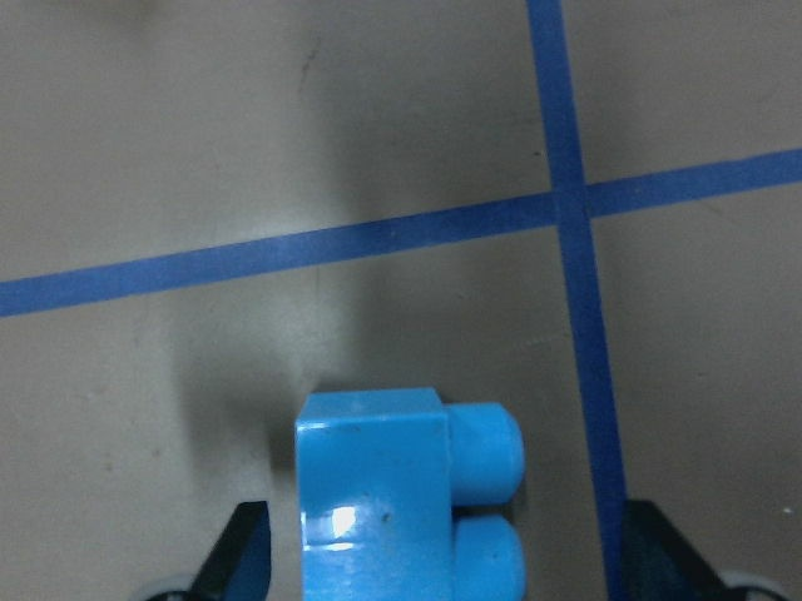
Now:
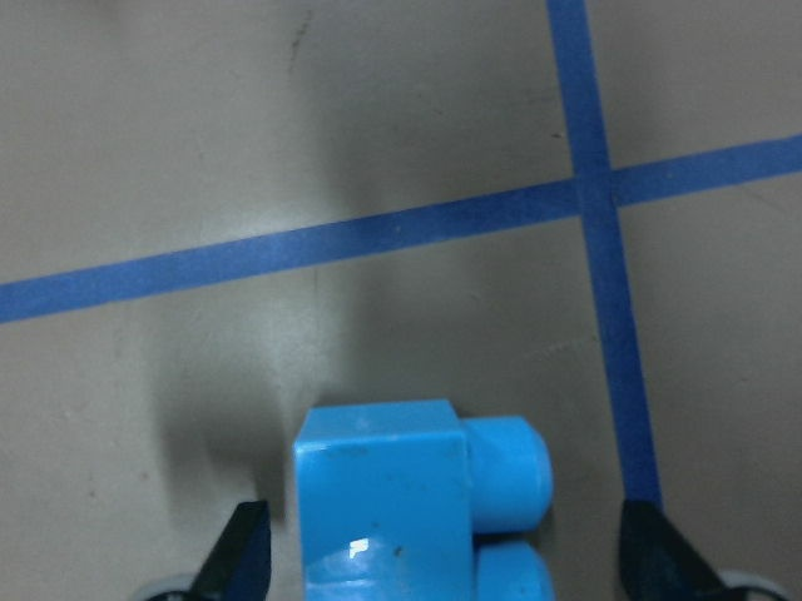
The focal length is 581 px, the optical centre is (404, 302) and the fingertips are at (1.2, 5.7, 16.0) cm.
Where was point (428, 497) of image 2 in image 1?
[413, 471]
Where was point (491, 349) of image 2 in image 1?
[474, 344]
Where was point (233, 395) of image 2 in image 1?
[241, 380]
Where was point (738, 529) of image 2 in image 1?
[696, 510]
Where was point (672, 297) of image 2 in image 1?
[637, 300]
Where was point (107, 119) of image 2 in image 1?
[133, 131]
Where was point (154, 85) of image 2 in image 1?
[177, 102]
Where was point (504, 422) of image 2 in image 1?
[483, 407]
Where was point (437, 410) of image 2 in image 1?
[424, 396]
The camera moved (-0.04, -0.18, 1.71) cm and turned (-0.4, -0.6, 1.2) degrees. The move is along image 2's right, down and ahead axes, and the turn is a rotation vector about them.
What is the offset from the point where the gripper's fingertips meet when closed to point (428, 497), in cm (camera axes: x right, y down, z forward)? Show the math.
Match in image 1: (413, 471)
Lens distortion: small
With the camera's turn undone = (413, 471) rotated by (0.4, 0.6, -1.2) degrees = (423, 466)
Shift in y = 466 - 497 = -31 px
Pixels from centre = 466 - 302 = 164 px
Depth = (focal length * move down - pixels from centre * move ahead) / shift = (581 * (-0.18) - 164 * 1.71) / (-31) = (-104.58 - 280.44) / (-31) = -385.02 / (-31) = 12.4 cm
Right of the camera = (x - centre x) * depth / focal length = (428 - 404) * 12.4 / 581 = 0.5 cm
Down from the camera = (y - centre y) * depth / focal length = (497 - 302) * 12.4 / 581 = 4.2 cm
Offset = (right, down, depth) - fingertips = (0.5, 4.2, 12.4) - (1.2, 5.7, 16.0) = (-0.7, -1.5, -3.6) cm
Between the fingers? no
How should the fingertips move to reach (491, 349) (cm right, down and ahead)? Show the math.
Match in image 1: (474, 344)
Lens distortion: small
With the camera's turn undone = (474, 344) rotated by (0.4, 0.6, -1.2) degrees = (481, 338)
Shift in y = 338 - 349 = -11 px
Pixels from centre = 338 - 302 = 36 px
Depth = (focal length * move down - pixels from centre * move ahead) / shift = (581 * (-0.18) - 36 * 1.71) / (-11) = (-104.58 - 61.56) / (-11) = -166.14 / (-11) = 15.1 cm
Right of the camera = (x - centre x) * depth / focal length = (491 - 404) * 15.1 / 581 = 2.3 cm
Down from the camera = (y - centre y) * depth / focal length = (349 - 302) * 15.1 / 581 = 1.2 cm
Offset = (right, down, depth) - fingertips = (2.3, 1.2, 15.1) - (1.2, 5.7, 16.0) = (1.1, -4.5, -0.9) cm
Between the fingers? no
